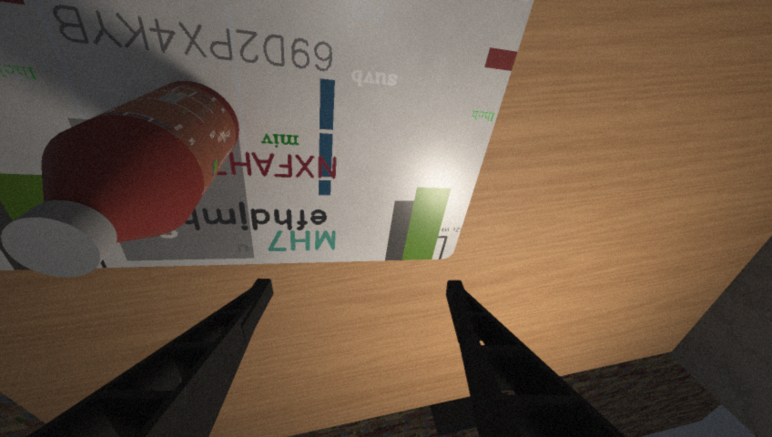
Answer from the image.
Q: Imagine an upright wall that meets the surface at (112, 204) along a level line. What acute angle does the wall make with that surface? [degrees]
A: 31
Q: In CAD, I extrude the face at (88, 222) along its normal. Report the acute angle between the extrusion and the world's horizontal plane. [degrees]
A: 0
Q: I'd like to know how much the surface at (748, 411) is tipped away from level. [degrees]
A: 90
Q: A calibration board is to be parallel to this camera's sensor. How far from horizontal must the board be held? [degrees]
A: 35
